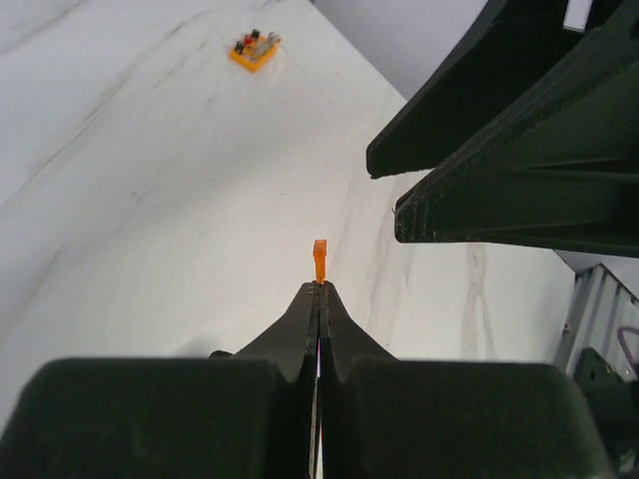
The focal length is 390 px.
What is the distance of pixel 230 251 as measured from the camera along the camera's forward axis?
1.129 feet

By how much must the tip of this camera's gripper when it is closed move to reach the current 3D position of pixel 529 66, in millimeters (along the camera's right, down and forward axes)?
(91, -88, 6)

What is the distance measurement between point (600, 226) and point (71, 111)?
40.2 centimetres

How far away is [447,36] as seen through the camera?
0.605m

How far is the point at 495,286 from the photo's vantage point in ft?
1.601

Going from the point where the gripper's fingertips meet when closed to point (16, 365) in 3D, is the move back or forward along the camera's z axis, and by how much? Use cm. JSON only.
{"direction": "forward", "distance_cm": 8.6}

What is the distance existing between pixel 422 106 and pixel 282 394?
0.490 feet

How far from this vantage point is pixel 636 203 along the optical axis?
117 millimetres

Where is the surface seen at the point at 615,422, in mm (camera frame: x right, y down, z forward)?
(305, 187, 398)

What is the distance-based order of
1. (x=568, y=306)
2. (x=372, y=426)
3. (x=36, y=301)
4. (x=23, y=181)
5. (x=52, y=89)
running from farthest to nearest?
(x=568, y=306), (x=52, y=89), (x=23, y=181), (x=36, y=301), (x=372, y=426)

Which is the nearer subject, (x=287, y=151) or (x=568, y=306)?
(x=287, y=151)

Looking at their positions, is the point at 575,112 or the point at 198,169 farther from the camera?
the point at 198,169

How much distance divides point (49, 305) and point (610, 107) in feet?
1.031

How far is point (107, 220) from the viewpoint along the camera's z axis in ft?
1.018

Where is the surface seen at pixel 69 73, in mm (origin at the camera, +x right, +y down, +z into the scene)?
(-239, -160, 369)

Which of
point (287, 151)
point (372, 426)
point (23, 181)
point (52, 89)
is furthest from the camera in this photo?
point (287, 151)

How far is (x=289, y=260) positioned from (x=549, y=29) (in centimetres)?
26.6

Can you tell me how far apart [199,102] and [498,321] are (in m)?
0.423

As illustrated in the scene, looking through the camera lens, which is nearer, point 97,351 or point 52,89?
point 97,351

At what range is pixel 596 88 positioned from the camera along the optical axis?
10.2 cm

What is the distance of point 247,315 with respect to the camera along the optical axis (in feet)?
1.047

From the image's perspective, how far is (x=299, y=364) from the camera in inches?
2.82

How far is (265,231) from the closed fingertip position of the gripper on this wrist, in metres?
0.230

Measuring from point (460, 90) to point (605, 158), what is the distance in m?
0.065

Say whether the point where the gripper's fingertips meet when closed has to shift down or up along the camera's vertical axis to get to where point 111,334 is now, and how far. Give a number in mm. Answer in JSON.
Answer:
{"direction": "down", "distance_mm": 47}

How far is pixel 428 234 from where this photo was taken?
0.413ft

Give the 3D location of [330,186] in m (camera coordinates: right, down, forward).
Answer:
(0.013, -0.063, 0.449)
